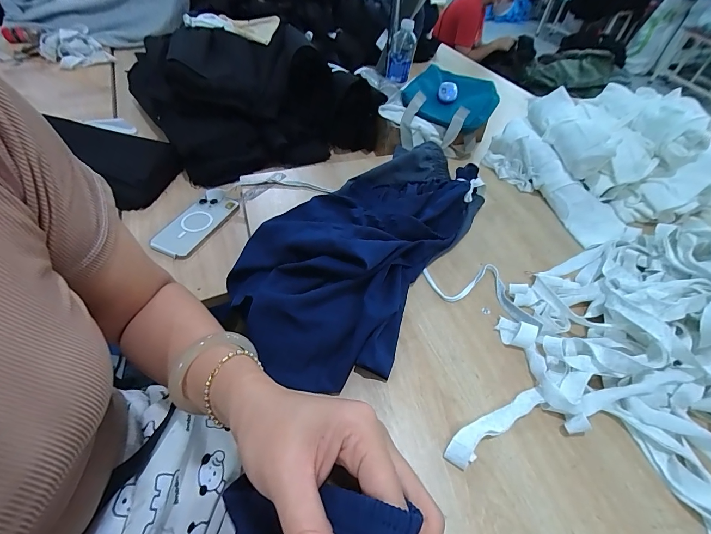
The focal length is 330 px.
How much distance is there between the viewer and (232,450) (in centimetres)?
37.1

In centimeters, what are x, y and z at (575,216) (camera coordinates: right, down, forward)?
(39.5, -9.2, 59.4)

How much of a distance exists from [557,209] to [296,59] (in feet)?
1.985

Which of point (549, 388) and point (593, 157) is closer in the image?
point (549, 388)

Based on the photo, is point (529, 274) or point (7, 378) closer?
point (7, 378)

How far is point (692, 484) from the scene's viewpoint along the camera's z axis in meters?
0.334

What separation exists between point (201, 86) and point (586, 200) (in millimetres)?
759

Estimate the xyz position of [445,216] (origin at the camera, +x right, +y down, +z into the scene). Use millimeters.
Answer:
(142, -80, 523)

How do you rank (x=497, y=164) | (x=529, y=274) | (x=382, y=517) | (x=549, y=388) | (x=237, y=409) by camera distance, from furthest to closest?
1. (x=497, y=164)
2. (x=529, y=274)
3. (x=549, y=388)
4. (x=237, y=409)
5. (x=382, y=517)

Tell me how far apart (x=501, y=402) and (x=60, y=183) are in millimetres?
459

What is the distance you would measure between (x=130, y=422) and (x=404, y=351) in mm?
314

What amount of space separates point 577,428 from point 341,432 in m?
0.335

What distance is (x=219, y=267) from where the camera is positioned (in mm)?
551

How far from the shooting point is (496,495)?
338 millimetres

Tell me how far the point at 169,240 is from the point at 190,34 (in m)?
0.485

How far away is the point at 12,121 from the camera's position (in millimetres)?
175

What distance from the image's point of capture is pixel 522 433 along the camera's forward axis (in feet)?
1.229

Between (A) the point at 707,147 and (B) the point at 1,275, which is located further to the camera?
(A) the point at 707,147

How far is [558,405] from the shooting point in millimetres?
375

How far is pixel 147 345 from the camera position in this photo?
0.298 meters

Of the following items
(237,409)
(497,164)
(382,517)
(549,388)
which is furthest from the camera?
(497,164)

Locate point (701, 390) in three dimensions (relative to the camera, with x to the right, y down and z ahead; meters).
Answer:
(0.398, 0.142, 0.380)

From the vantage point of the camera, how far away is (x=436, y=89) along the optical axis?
28.52 inches
